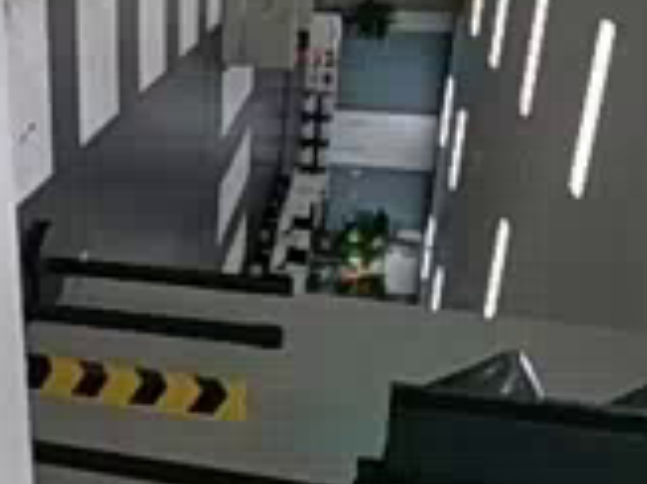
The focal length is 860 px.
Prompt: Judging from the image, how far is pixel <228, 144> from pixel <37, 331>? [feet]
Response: 15.5

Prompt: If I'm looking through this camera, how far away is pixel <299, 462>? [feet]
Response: 8.9

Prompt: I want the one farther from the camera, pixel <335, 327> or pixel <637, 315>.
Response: pixel <637, 315>

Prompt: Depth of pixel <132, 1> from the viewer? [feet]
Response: 12.7

